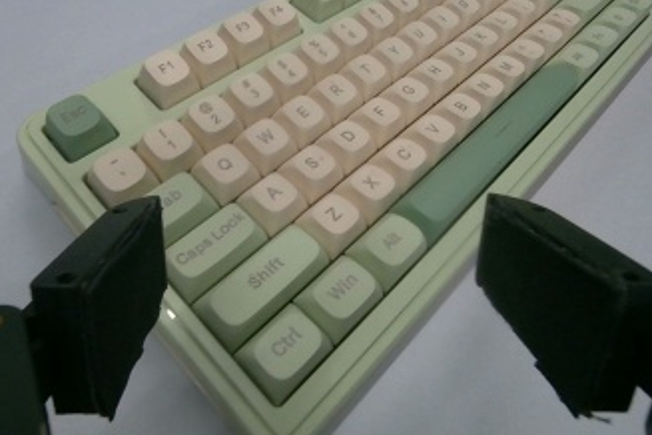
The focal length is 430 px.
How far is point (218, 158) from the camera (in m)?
0.148
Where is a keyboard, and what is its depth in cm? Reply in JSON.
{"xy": [393, 94], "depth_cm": 17.4}
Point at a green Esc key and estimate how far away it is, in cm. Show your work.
Position in the image: (78, 130)
Edges: (58, 102), (93, 148)
Size in pixels = √((93 − 58)² + (148 − 102)²) = 58 px
Real size ≈ 1.9 cm
Depth = focal length × real size ÷ size in pixels = 430 × 1.9 ÷ 58 = 14.1 cm
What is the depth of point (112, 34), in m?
0.229
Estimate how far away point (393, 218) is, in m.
0.143
